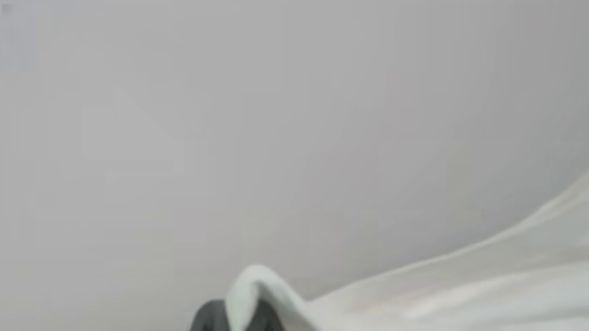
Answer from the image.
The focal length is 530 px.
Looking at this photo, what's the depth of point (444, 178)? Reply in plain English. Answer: The camera is separated from point (444, 178) by 50.9cm.
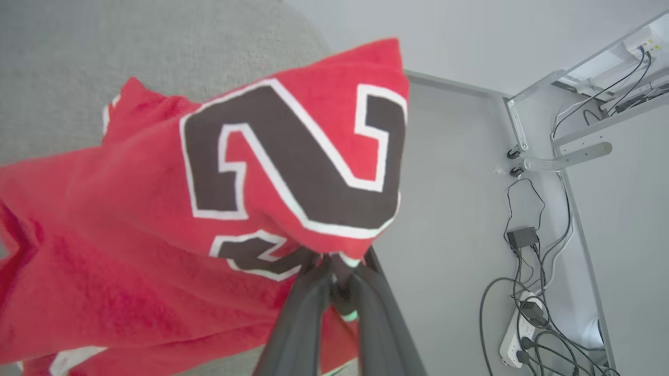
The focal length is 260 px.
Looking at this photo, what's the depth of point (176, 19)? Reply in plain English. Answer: The camera is separated from point (176, 19) by 25.6cm.
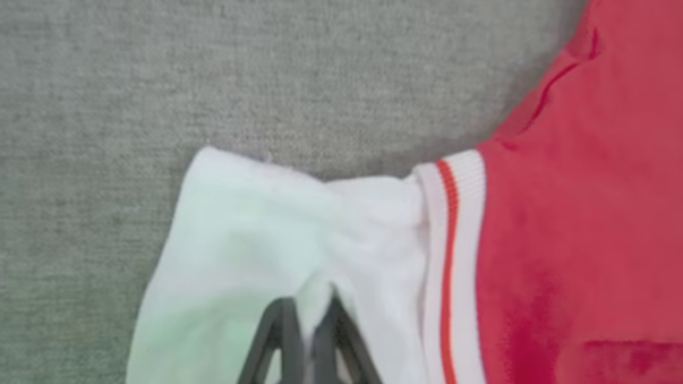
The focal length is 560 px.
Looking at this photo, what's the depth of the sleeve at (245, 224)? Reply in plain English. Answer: The camera is separated from the sleeve at (245, 224) by 11.0cm.
